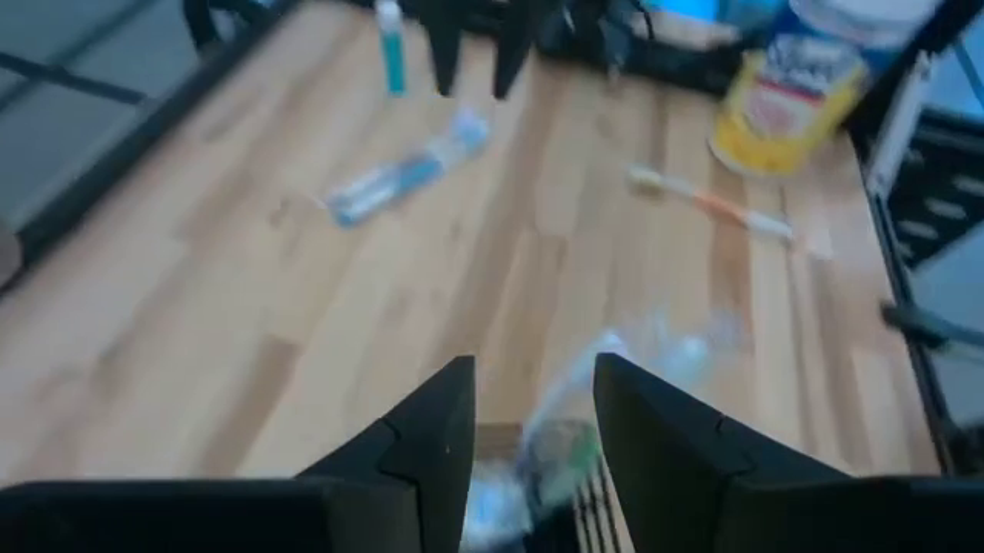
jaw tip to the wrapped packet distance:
16 in
